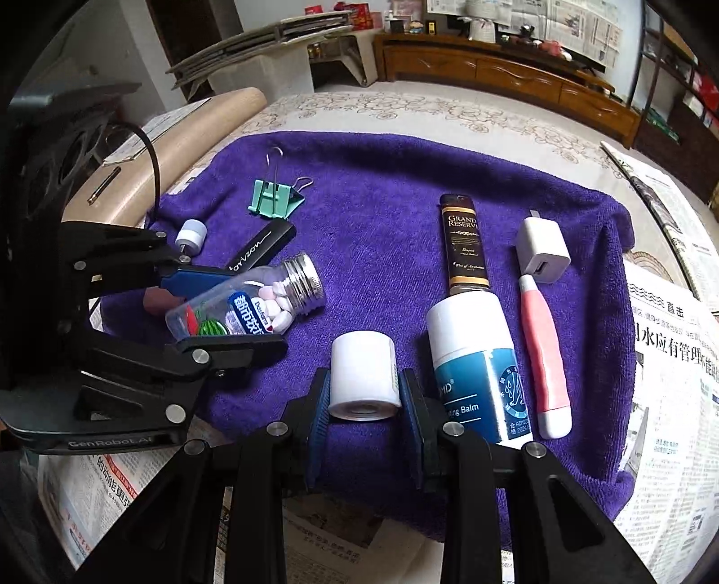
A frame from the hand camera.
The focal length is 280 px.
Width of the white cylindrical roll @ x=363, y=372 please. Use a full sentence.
Side to side, the width of the white cylindrical roll @ x=363, y=372 is about 2.7 cm.

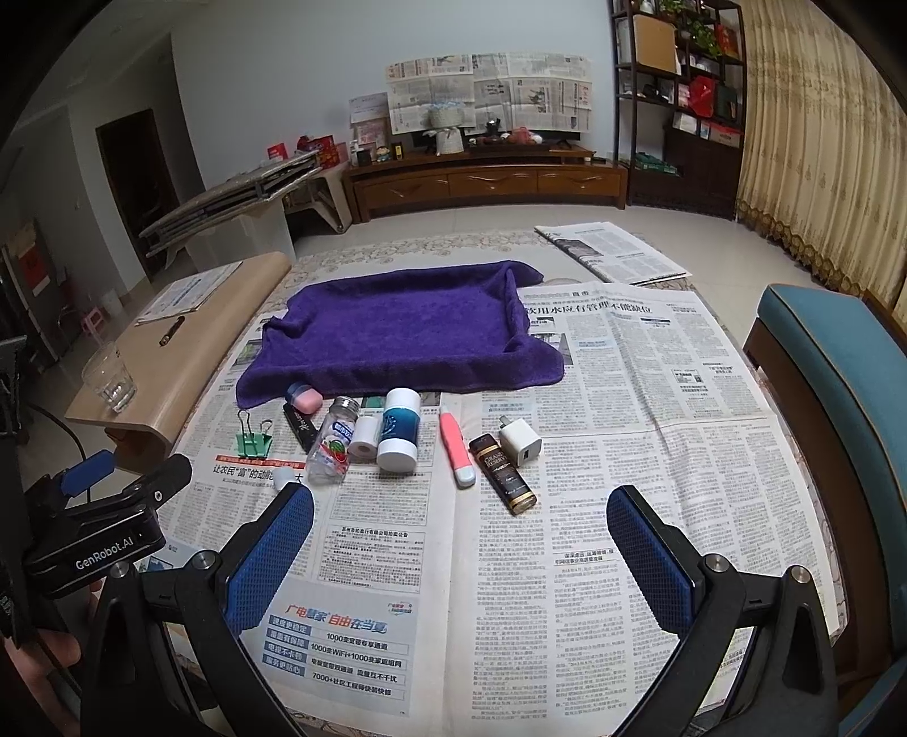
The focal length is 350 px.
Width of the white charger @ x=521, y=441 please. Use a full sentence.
Side to side, the width of the white charger @ x=521, y=441 is about 3.1 cm.

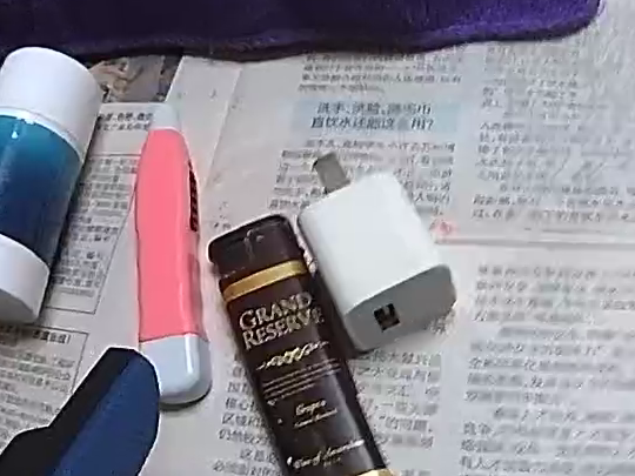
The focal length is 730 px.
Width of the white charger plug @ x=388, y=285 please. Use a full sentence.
Side to side, the width of the white charger plug @ x=388, y=285 is about 2.5 cm.

